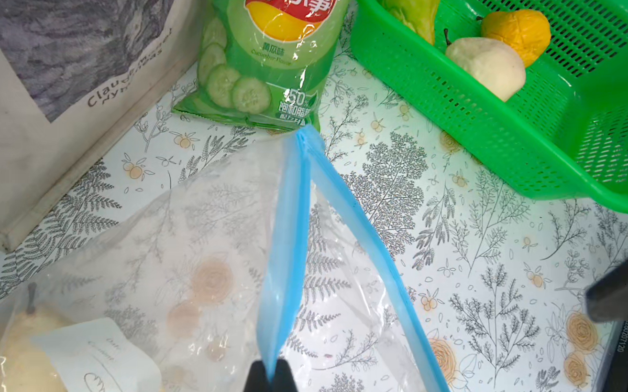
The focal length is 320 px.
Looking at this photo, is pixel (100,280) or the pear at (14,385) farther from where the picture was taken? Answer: pixel (100,280)
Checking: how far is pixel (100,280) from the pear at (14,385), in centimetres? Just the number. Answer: 9.3
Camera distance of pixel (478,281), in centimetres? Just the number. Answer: 38.6
